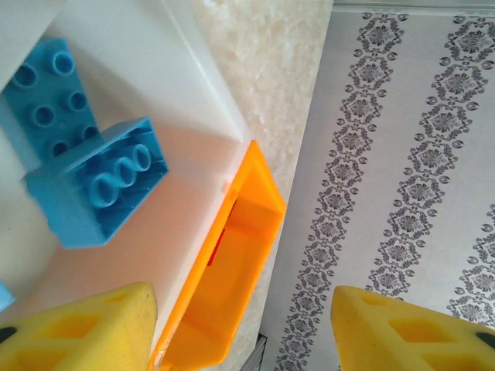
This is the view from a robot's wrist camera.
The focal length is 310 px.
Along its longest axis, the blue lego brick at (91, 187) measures 2.3 inches.
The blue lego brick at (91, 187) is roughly 1.4 inches across.
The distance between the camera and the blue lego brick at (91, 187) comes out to 4.5 inches.
